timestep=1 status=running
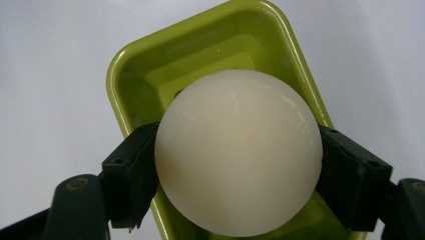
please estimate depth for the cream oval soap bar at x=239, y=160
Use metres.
0.066 m.
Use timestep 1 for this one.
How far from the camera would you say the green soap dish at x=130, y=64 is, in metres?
0.107 m.
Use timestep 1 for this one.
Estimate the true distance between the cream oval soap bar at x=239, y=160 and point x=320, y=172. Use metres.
0.033 m.
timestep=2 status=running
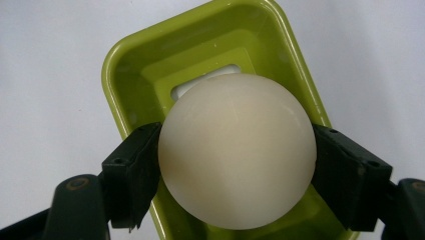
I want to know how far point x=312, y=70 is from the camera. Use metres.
0.134 m.
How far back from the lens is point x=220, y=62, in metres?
0.126 m.
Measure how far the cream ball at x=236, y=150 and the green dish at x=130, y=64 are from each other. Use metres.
0.075 m.
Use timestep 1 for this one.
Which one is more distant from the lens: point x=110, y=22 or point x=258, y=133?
Point x=110, y=22.
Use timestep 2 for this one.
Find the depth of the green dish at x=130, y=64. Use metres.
0.110 m.
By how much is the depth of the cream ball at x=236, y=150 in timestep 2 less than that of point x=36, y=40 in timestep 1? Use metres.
0.081 m.
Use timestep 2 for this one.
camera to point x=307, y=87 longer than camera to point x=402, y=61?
No.
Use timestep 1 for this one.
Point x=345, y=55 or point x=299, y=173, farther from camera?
Point x=345, y=55.
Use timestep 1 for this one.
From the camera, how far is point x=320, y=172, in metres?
0.077 m.
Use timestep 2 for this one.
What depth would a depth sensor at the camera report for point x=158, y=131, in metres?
0.086 m.
